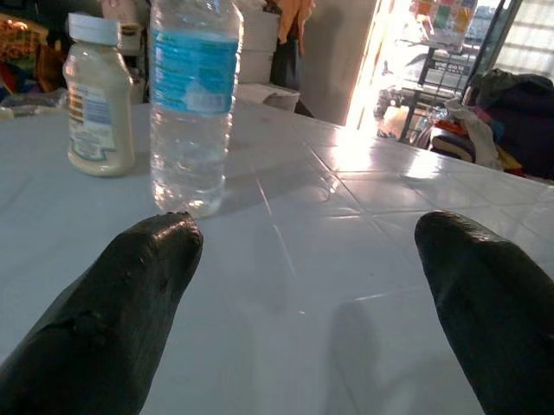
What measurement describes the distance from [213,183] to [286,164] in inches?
7.62

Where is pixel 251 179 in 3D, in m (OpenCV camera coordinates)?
(-0.029, -0.026, 0.385)

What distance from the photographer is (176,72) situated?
234 millimetres

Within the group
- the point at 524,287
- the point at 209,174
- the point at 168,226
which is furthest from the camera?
the point at 209,174

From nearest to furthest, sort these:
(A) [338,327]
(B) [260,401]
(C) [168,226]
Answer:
(C) [168,226]
(B) [260,401]
(A) [338,327]

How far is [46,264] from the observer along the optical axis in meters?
0.216

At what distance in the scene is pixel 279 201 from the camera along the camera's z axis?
0.351 m

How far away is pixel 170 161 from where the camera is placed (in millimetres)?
266

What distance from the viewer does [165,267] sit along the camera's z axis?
7.7 centimetres

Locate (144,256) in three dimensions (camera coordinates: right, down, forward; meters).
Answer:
(-0.027, 0.011, 0.070)

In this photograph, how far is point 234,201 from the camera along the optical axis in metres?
0.332

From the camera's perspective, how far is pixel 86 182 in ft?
1.028

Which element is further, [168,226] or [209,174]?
[209,174]

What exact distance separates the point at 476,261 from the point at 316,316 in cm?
15.5

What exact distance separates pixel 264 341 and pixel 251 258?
0.245ft

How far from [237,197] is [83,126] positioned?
148 millimetres

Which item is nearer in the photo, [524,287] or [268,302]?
[524,287]

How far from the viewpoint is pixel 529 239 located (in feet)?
1.292

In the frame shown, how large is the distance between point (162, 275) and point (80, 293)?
0.058ft

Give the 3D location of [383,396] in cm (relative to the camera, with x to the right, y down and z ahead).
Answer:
(5.3, 9.7, 17.6)

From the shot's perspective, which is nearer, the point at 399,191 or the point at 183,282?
the point at 183,282

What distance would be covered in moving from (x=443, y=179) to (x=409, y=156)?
0.093m

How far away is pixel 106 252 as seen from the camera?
0.072 meters
